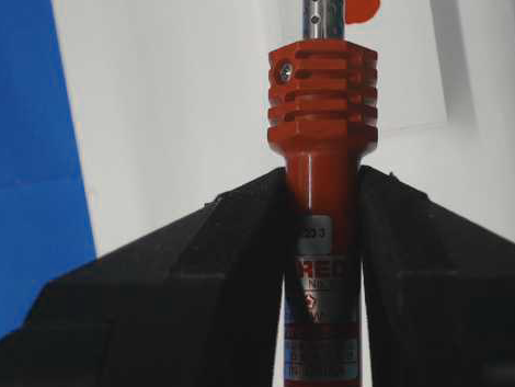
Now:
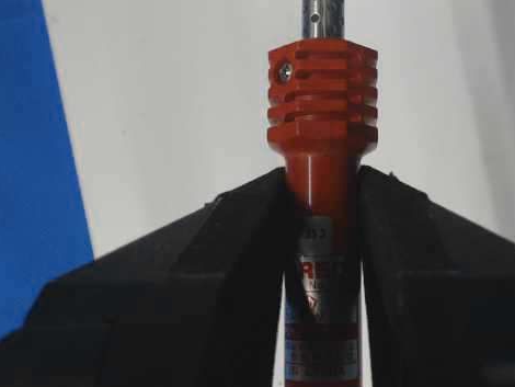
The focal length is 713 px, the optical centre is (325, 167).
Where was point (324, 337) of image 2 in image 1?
moved
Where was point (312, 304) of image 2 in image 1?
moved
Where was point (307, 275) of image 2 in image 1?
moved
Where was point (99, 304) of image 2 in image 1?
on the gripper
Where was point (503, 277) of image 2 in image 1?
on the gripper
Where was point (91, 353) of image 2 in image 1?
on the gripper
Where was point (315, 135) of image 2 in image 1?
moved
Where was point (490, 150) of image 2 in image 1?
hidden
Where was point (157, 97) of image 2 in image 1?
hidden
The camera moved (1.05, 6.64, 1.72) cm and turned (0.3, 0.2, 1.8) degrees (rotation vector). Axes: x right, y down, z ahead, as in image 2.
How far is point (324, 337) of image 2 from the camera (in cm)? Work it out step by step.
In image 1: it moved, so can't triangulate
Estimated depth ≈ 14.3 cm
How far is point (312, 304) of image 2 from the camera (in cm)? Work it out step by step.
In image 1: it moved, so can't triangulate
Estimated depth ≈ 14.4 cm
